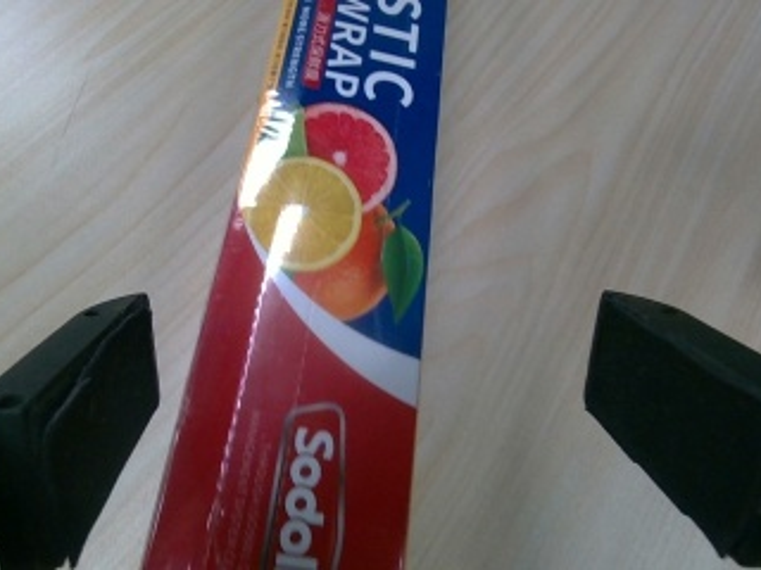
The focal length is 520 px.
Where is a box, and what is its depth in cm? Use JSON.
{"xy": [288, 480], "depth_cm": 10.7}
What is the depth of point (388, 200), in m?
0.131
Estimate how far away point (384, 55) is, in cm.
14.9
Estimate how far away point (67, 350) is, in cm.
7.3
